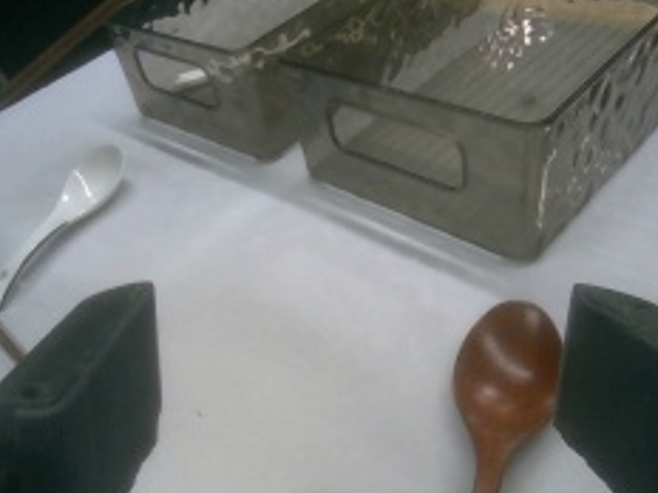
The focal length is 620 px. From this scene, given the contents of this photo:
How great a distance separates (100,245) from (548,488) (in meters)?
0.277

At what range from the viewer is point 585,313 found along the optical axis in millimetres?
91

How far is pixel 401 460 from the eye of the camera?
0.763 feet

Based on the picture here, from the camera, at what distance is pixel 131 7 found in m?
0.444

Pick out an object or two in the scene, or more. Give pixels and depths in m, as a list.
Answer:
- brown wooden spoon (500,406): 0.224 m

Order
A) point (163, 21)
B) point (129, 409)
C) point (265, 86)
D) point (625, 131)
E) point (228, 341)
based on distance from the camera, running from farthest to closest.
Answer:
point (163, 21)
point (265, 86)
point (625, 131)
point (228, 341)
point (129, 409)

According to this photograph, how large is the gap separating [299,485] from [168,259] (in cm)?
16.3

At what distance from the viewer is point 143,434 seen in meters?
0.088

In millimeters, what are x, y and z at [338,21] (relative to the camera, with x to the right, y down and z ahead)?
(5, -126, 353)

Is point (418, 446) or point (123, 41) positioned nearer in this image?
point (418, 446)

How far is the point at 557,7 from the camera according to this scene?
47.4 centimetres

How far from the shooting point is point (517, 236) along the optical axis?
0.938 ft

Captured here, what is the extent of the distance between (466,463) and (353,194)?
175 mm

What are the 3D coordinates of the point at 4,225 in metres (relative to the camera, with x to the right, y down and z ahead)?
(-0.216, -0.014, 0.400)

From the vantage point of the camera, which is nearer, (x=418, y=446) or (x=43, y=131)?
(x=418, y=446)

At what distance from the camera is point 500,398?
0.743 feet

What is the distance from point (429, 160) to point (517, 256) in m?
0.066

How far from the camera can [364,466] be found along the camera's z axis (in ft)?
0.764
